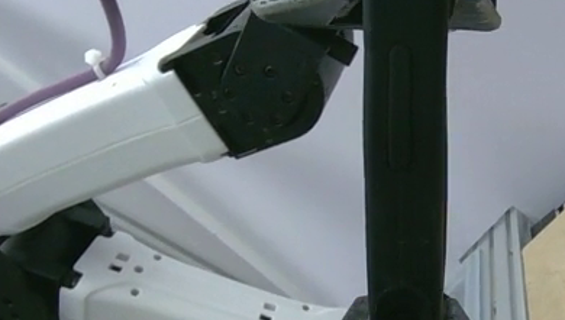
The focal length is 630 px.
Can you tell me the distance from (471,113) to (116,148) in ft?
1.320

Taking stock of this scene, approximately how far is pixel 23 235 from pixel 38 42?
49.9cm

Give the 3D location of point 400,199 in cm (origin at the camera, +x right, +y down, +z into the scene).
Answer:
(1.9, 0.6, 10.0)

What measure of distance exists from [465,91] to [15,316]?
1.438 ft

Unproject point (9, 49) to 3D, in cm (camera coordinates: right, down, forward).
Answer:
(-33.4, -13.4, 89.6)

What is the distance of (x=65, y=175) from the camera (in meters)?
0.375

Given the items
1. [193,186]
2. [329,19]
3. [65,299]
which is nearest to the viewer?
[329,19]

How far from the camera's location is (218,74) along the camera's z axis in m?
0.302

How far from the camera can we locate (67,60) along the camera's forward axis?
2.837ft

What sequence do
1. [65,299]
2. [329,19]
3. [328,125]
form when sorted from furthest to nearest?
[328,125] > [65,299] > [329,19]

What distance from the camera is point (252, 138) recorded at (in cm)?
31.1

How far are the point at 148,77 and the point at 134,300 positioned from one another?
0.176 m

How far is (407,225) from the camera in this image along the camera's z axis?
0.332 ft

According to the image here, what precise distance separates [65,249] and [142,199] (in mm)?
414

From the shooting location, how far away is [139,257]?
1.498 ft

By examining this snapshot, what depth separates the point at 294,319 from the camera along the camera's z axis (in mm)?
441

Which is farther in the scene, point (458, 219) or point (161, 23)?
point (161, 23)

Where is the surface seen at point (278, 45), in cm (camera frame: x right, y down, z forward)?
(0.0, -4.8, 28.0)

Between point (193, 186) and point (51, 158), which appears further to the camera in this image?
point (193, 186)

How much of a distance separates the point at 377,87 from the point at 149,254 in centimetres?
38.6

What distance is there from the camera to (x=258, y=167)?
775 millimetres

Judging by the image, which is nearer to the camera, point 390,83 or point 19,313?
point 390,83

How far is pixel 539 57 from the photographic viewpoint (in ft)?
1.920
